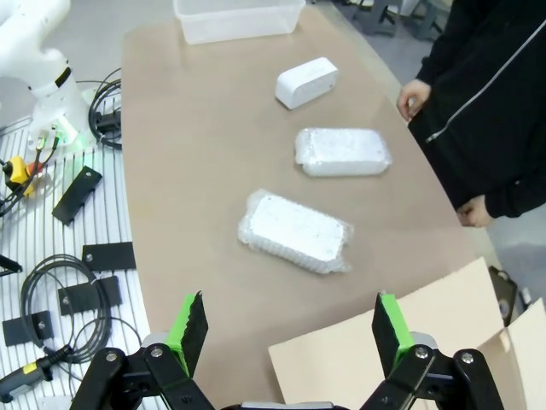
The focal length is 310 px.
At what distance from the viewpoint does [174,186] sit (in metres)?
0.52

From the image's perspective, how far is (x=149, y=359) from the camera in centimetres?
9.1

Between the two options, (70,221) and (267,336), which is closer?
(267,336)

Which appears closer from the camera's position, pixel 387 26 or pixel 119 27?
pixel 119 27

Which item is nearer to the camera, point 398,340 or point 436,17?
point 398,340

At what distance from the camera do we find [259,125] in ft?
1.95

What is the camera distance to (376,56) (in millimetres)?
2123

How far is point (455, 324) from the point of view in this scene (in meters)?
0.35

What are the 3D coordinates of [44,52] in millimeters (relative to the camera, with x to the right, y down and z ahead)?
(-477, -336, 457)

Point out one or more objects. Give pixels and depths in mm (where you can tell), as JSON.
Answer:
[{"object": "clear plastic bin", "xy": [237, 17]}, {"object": "unwrapped clock", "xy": [306, 83], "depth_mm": 566}, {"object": "open cardboard box", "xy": [341, 367], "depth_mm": 313}]

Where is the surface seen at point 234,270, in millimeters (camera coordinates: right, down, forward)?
(-59, 89, 469)

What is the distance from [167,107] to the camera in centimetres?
59.6

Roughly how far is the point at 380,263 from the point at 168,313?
0.35 meters

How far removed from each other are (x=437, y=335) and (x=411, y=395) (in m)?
0.33

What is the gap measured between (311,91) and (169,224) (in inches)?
15.19

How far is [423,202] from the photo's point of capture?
0.56 meters

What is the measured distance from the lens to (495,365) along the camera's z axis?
373 millimetres

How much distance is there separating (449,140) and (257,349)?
0.61 meters
